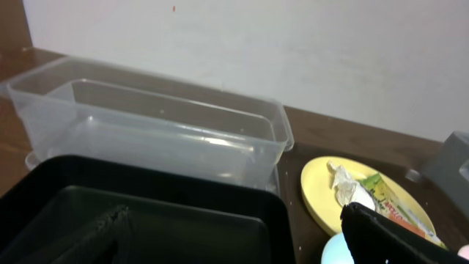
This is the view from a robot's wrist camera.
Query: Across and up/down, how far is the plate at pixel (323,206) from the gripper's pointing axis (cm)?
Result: Right: 12.2 centimeters, down: 16.5 centimeters
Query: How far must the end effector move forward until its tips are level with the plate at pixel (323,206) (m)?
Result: 0.181 meters
